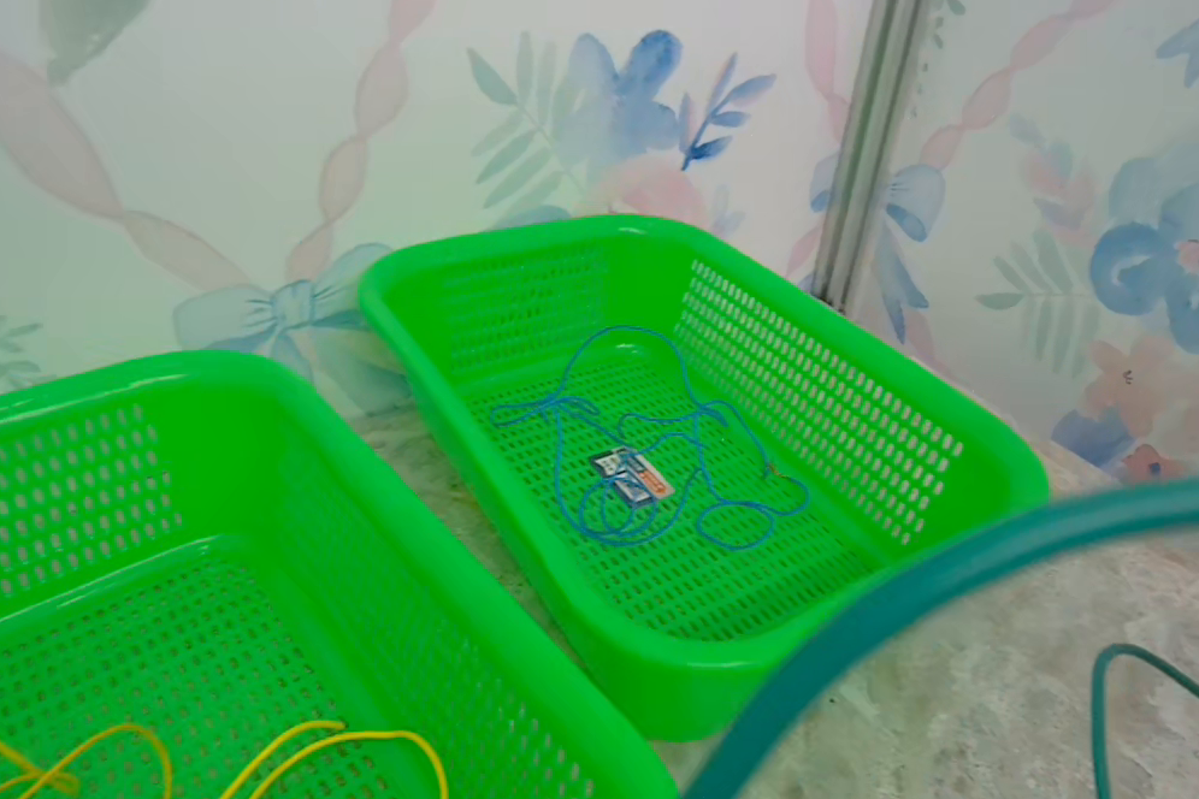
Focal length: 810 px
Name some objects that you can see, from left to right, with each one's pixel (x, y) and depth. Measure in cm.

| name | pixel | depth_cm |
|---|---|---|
| blue string | [601, 514] | 49.1 |
| small printed card | [628, 471] | 52.4 |
| green plastic basket | [679, 629] | 42.3 |

